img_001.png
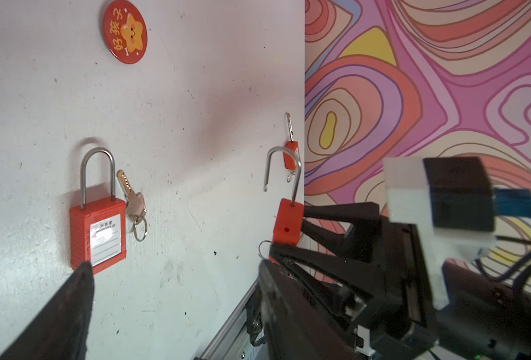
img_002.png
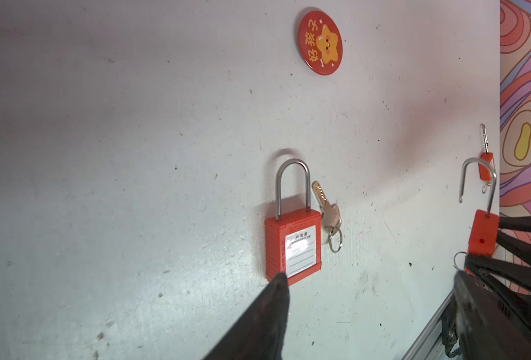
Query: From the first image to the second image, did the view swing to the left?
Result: yes
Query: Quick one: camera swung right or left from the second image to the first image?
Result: right
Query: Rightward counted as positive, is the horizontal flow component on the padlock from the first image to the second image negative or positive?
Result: positive
